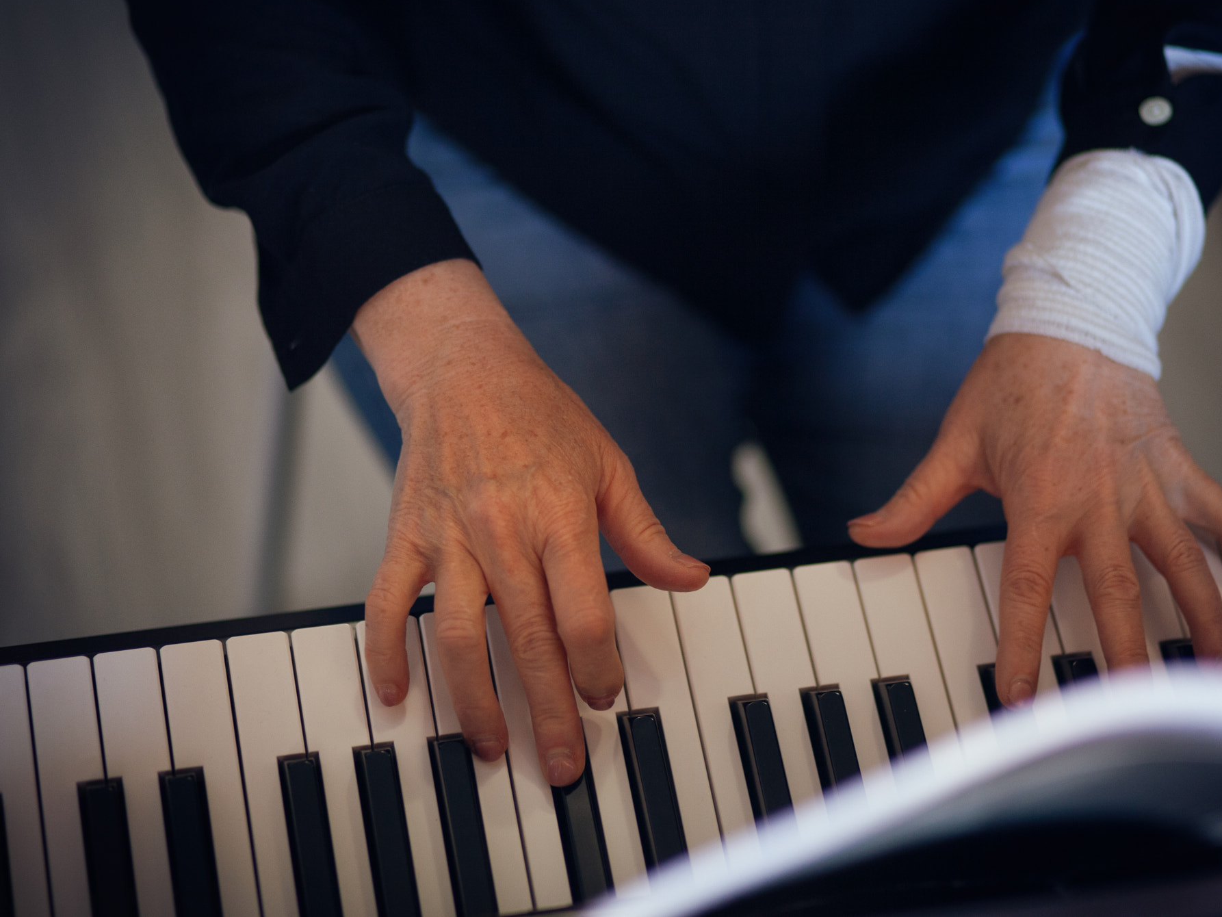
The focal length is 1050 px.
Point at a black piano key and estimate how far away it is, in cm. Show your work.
Pixel: (652, 785)
Opposite edges: (638, 710), (666, 860)
Size in pixels = sqrt((666 - 638)**2 + (860 - 710)**2) = 153 px
Physical size ~ 5.3 cm
Distance from the camera = focal length * physical size / size in pixels = 1050 * 5.3 / 153 = 36.4 cm
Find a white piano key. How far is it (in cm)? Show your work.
Pixel: (668, 696)
Opposite edges: (632, 587), (708, 844)
Size in pixels = sqrt((708 - 632)**2 + (844 - 587)**2) = 268 px
Physical size ~ 9.7 cm
Distance from the camera = focal length * physical size / size in pixels = 1050 * 9.7 / 268 = 38.0 cm
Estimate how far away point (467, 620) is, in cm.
35.9
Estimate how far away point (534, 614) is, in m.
0.36
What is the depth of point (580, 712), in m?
0.37
